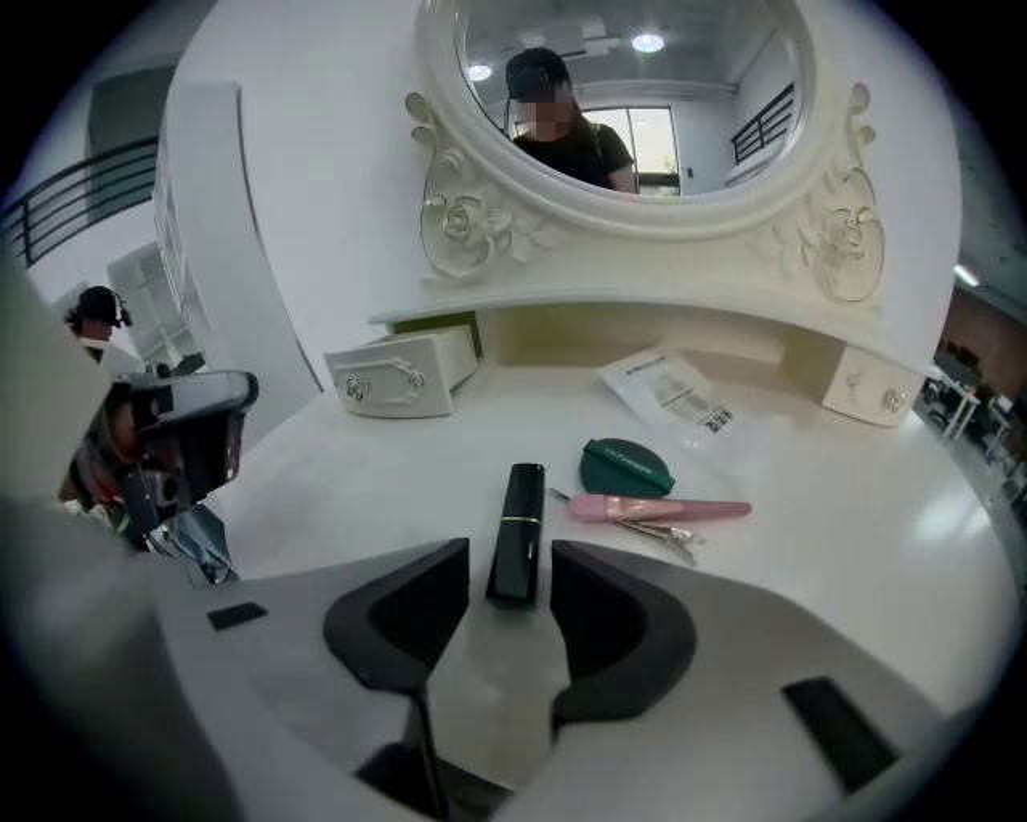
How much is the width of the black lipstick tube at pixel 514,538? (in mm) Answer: 20 mm
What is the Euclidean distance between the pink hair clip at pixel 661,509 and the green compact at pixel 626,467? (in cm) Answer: 3.2 cm
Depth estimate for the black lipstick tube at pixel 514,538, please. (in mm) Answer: 106 mm
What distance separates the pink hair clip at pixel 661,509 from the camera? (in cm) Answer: 11.4 cm
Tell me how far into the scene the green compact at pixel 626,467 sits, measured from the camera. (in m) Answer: 0.137 m
